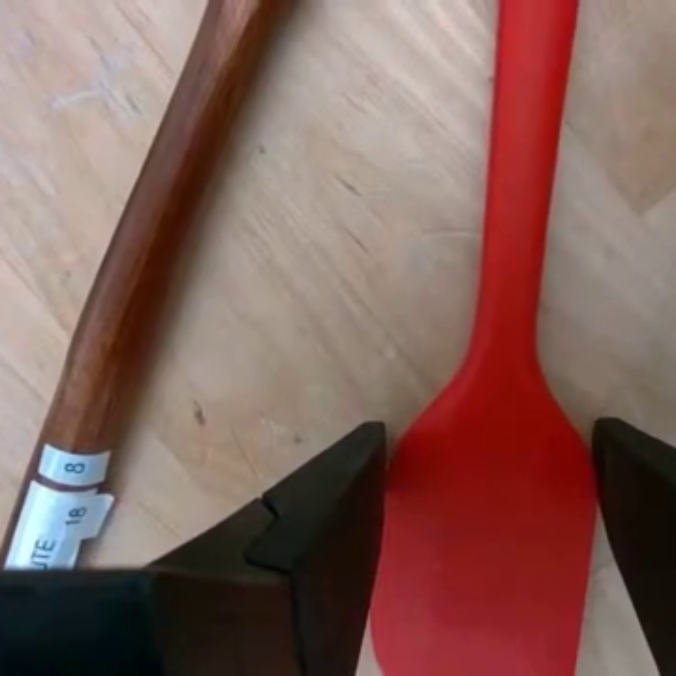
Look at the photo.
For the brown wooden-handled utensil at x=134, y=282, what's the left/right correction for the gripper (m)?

Left by 0.056 m

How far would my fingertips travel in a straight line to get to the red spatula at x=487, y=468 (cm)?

0.9 cm

